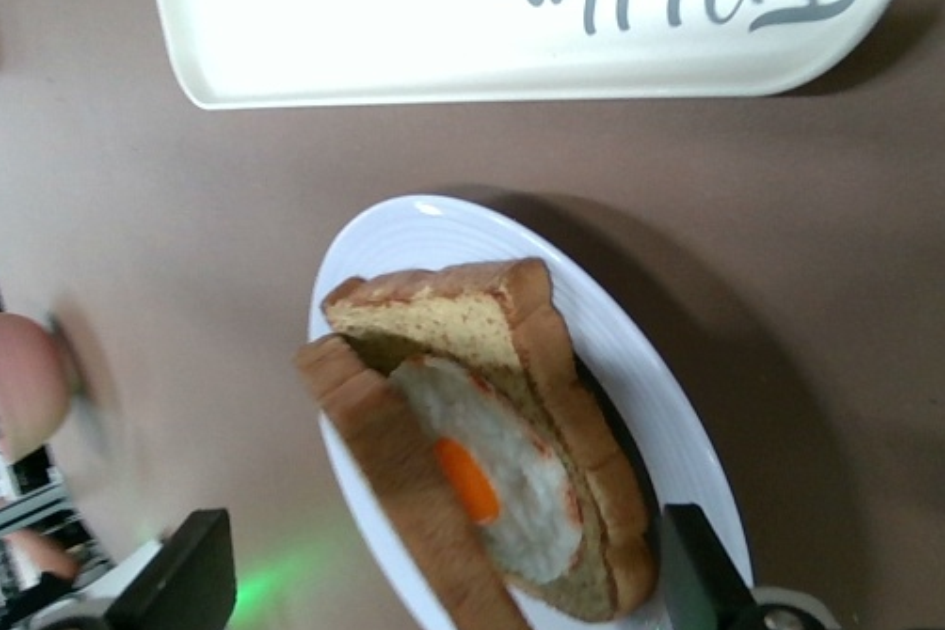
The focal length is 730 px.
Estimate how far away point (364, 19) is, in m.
0.298
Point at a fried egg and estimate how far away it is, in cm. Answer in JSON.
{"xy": [512, 484], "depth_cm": 23.8}
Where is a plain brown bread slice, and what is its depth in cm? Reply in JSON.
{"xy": [373, 418], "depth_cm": 20.4}
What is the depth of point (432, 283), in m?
0.239
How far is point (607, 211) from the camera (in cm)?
23.9
